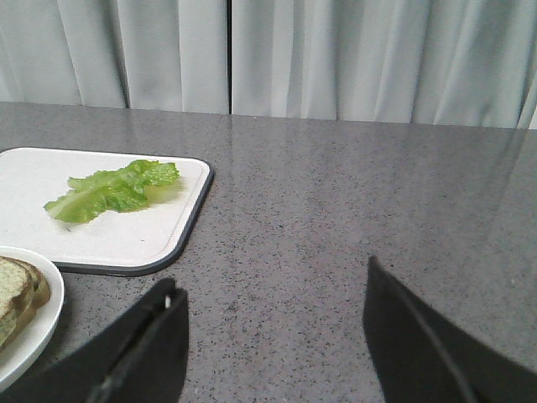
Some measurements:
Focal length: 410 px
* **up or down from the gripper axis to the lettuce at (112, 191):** down
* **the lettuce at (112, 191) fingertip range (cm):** 41.6
